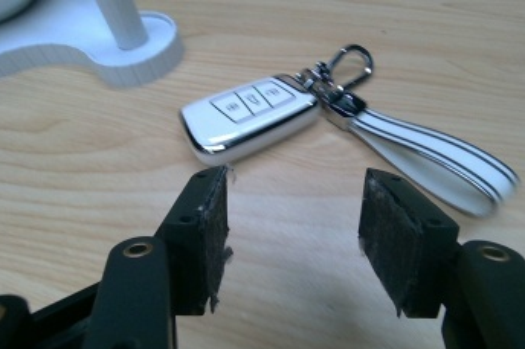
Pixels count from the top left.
| the fob located at column 240, row 119 length | 6.5 cm |
| camera-to-fob located at column 240, row 119 distance | 16.0 cm |
